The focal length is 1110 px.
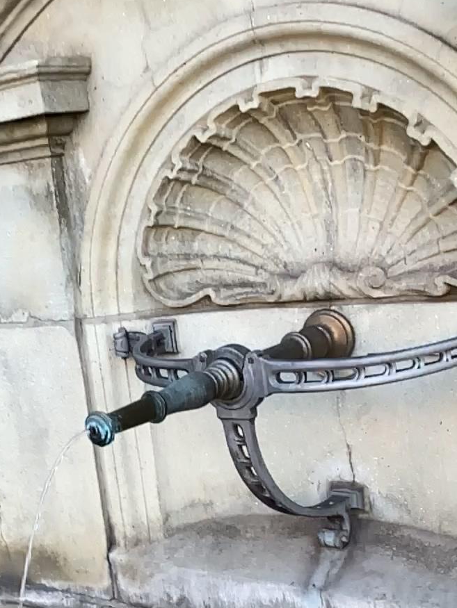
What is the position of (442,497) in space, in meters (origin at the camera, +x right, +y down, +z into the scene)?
(0.34, 0.31, 1.77)

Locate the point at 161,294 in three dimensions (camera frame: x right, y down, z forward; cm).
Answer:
(-12, -2, 197)

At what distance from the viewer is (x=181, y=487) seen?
2000 mm

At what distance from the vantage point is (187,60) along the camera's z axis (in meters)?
1.79

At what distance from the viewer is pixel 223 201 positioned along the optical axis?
189 centimetres

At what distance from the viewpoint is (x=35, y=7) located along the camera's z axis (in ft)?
6.36

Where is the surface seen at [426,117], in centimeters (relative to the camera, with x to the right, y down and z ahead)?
(27, -25, 159)

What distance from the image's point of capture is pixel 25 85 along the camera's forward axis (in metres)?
1.91

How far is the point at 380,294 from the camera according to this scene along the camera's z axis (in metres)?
1.78

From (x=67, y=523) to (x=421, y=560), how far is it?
72cm

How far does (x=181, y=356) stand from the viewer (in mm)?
1792

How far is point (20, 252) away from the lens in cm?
207

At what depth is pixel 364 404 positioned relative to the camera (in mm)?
1847
